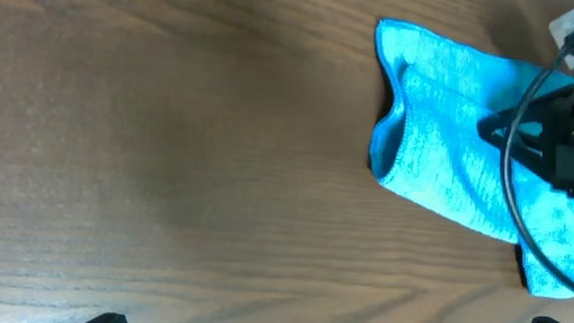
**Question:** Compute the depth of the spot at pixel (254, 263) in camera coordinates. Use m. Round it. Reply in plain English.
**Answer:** Relative to the camera, the spot at pixel (254, 263) sits at a depth of 0.30 m.

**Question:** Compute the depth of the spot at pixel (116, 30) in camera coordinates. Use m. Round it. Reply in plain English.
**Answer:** Relative to the camera, the spot at pixel (116, 30) sits at a depth of 0.29 m.

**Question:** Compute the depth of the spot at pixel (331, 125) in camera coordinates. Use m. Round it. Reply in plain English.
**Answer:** Relative to the camera, the spot at pixel (331, 125) sits at a depth of 0.34 m.

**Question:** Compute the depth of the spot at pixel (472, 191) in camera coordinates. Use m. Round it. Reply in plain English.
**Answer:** Relative to the camera, the spot at pixel (472, 191) sits at a depth of 0.35 m.

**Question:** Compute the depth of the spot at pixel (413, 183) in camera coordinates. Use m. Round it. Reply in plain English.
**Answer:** Relative to the camera, the spot at pixel (413, 183) sits at a depth of 0.32 m.

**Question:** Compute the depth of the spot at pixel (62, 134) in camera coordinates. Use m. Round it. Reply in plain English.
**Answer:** Relative to the camera, the spot at pixel (62, 134) sits at a depth of 0.27 m.

